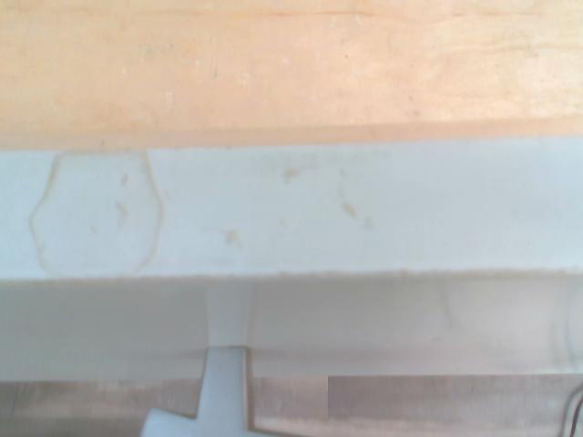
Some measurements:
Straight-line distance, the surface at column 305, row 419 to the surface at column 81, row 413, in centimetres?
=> 34.1 cm
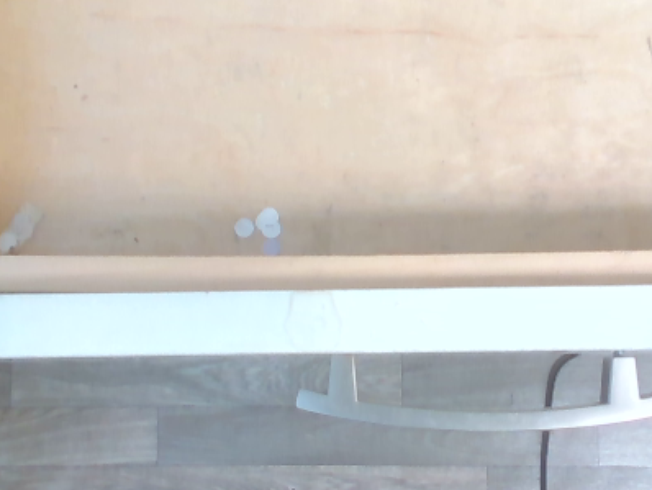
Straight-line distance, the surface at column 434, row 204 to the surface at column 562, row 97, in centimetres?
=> 7.0 cm
